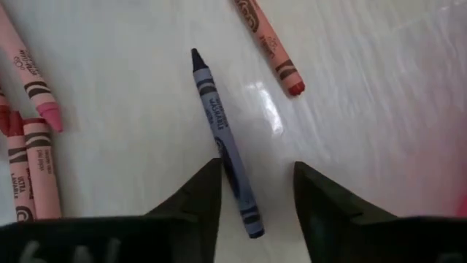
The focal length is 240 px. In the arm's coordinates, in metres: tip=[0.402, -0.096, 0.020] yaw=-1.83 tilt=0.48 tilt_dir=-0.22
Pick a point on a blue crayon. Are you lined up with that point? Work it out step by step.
Blue crayon: at (234, 167)
Going straight down, the gripper lands at: (256, 171)
Error right in the picture ≈ -0.011 m
Error up in the picture ≈ 0.002 m
Picture right, in the arm's axes = (cos(yaw), sin(yaw)) = (cos(-1.83), sin(-1.83)) = (-0.256, -0.967)
Picture up, in the arm's axes = (-sin(yaw), cos(yaw)) = (0.967, -0.256)
Move = error right × picture right + error up × picture up = -0.011 × (-0.256, -0.967) + 0.002 × (0.967, -0.256) = (0.005, 0.010) m
New position = tip + move = (0.402, -0.096) + (0.005, 0.010) = (0.407, -0.086) m
Distance to move = √(0.005² + 0.010²) = 0.011 m
Lined up (within 0.02 m)? 0.011 < 0.02, so yes
